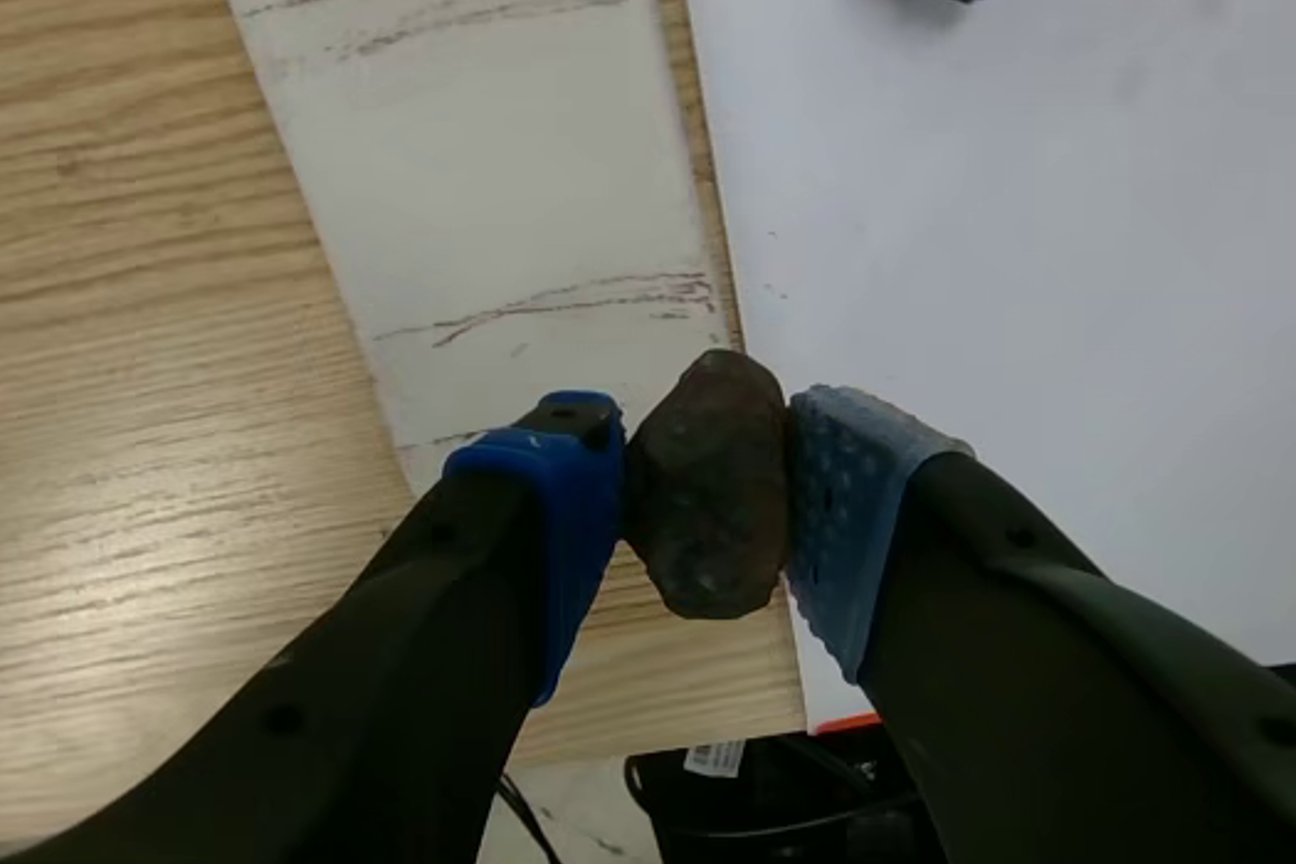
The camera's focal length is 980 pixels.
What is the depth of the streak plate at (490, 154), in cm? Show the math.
True span ≈ 6.1 cm
Edges: (311, 209), (671, 96)
Apparent span = √((671 - 311)² + (209 - 96)²) = 377 px
Distance from the camera = focal length · true span / apparent span = 980 · 6.1 / 377 = 15.9 cm
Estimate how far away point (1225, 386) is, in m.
0.182
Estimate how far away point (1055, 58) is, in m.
0.157
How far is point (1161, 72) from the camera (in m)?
0.158
